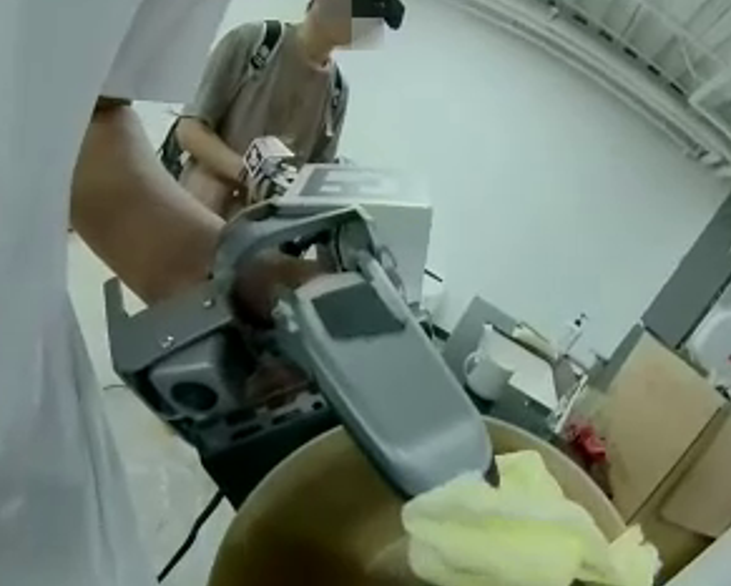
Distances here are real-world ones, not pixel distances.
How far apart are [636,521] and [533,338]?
92.6cm

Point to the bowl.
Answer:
[312, 529]

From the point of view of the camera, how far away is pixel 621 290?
2.617 meters

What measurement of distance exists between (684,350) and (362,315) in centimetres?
148.5

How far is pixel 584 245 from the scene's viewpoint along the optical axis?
8.890 feet

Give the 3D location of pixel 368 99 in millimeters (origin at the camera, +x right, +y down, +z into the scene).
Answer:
(-52, -1551, 3164)

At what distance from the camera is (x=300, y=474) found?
11.8cm

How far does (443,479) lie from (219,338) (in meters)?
0.107

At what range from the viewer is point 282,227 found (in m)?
0.150

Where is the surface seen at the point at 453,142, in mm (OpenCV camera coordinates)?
(618, -1198, 2986)

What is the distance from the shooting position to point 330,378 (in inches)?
4.11

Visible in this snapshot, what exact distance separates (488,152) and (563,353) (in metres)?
2.113

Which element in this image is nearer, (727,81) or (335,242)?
(335,242)

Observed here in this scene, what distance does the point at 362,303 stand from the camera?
0.407ft

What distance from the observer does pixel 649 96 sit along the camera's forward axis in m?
2.323

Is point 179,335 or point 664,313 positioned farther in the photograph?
point 664,313

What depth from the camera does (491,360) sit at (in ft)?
2.614

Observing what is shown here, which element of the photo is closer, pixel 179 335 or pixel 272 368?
pixel 179 335
